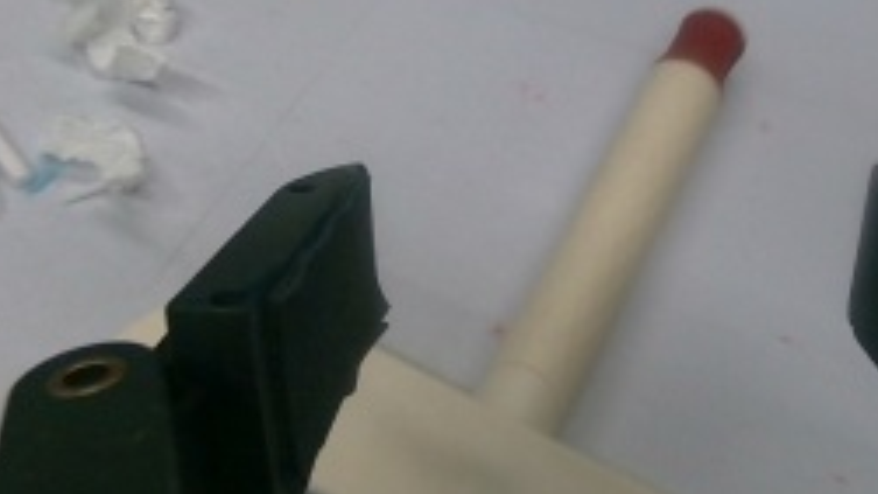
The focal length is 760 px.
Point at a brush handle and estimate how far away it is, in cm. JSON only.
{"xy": [610, 236], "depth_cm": 20.5}
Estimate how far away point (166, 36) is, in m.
0.237
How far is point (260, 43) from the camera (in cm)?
23.9
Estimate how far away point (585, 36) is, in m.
0.253
